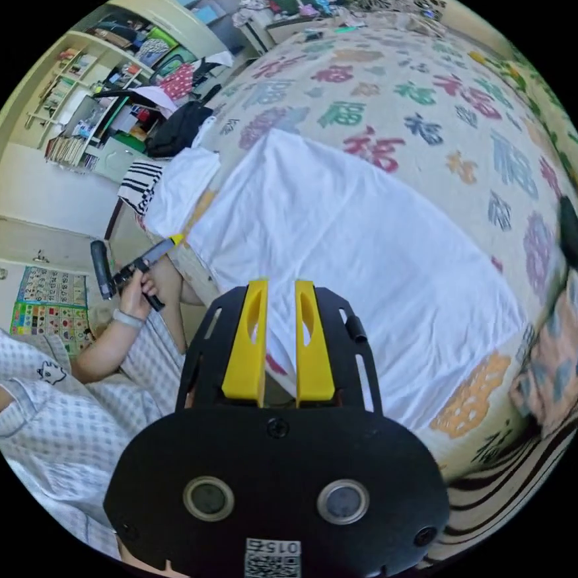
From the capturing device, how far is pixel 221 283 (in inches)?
13.98

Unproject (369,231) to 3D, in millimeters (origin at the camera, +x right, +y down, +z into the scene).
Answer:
(121, -85, 255)

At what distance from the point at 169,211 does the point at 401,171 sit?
1.651 ft

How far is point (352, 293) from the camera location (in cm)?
25.9

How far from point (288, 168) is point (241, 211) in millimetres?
129

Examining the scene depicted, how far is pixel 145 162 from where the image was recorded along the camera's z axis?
43.9 centimetres

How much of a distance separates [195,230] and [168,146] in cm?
35.0

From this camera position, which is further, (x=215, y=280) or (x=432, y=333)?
(x=215, y=280)

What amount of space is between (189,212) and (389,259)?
0.443 metres

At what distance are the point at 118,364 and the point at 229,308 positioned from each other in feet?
1.306

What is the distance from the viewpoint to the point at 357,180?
26.6 cm

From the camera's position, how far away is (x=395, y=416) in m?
0.216

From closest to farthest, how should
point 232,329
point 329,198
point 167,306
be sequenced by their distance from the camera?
point 232,329 < point 329,198 < point 167,306

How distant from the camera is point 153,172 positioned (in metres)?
0.416

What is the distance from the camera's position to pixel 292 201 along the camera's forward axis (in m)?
0.307

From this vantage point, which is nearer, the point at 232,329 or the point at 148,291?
the point at 232,329

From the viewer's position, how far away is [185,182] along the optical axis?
0.370 metres

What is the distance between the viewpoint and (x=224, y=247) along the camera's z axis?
36.1cm

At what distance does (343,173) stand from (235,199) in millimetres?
226

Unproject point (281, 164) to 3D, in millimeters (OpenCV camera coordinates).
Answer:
(-12, -251, 325)

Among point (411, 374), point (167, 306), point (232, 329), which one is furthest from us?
point (167, 306)

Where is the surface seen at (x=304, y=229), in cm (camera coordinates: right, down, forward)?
(2.5, -9.7, 29.4)

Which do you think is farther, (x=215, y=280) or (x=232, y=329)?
(x=215, y=280)
